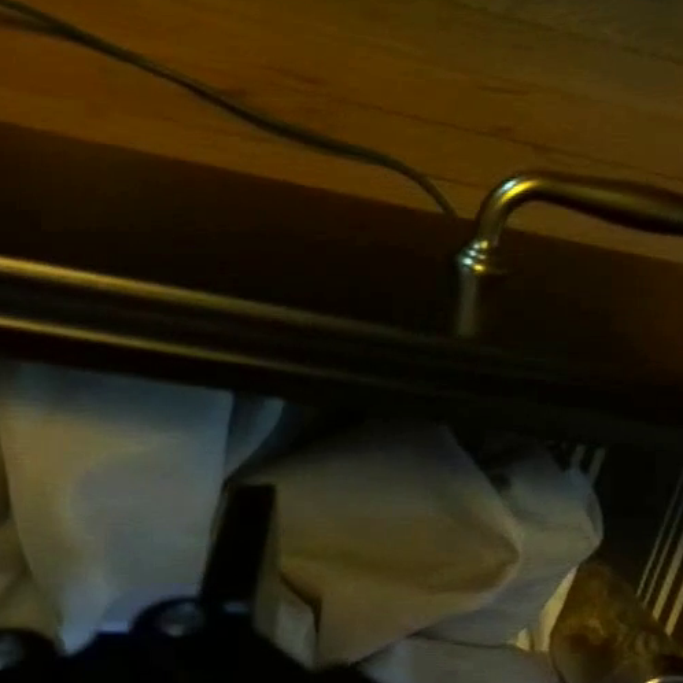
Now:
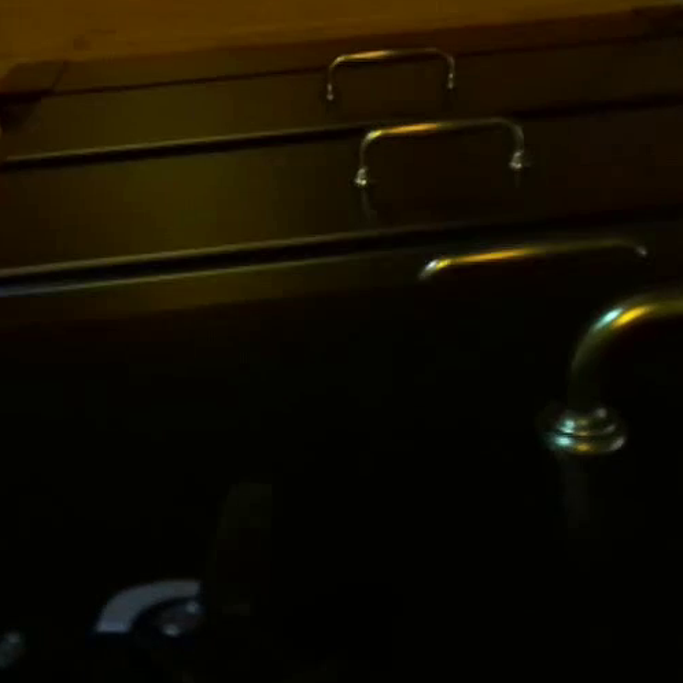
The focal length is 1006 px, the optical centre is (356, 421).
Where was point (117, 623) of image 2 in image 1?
on the gripper
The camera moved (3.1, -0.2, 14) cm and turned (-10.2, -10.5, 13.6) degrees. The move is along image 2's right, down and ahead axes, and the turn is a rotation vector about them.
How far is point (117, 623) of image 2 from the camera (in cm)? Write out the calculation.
Match in image 1: it moves with the camera, so can't triangulate
Depth ≈ 11.6 cm
